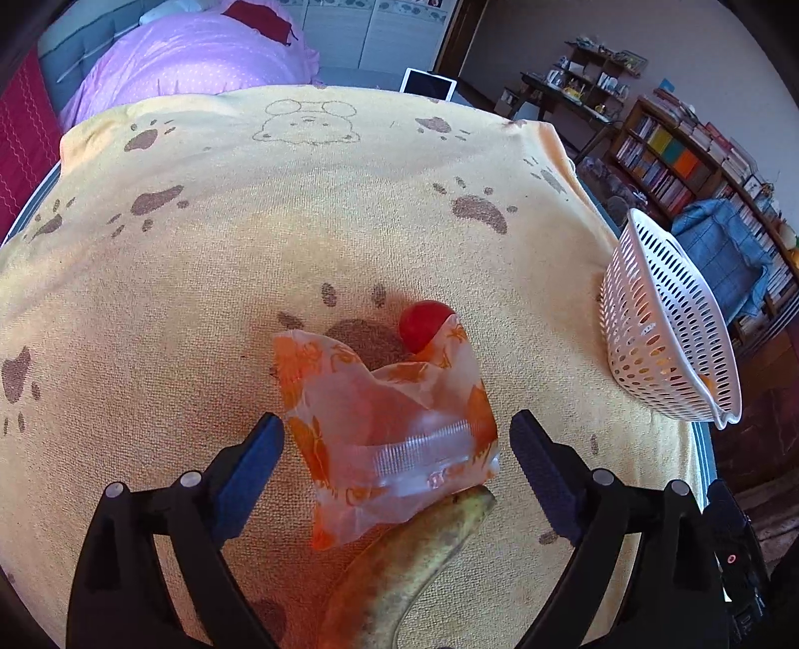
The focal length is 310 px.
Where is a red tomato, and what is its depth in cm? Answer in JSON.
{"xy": [422, 324], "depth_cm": 13.9}
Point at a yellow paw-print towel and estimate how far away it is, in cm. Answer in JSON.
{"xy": [249, 224], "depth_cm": 15.7}
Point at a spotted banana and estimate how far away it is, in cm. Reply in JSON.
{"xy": [399, 574], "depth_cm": 8.0}
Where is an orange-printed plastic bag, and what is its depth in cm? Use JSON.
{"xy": [385, 430], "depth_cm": 8.5}
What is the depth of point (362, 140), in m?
0.24
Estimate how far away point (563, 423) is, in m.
0.15
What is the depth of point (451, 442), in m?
0.09
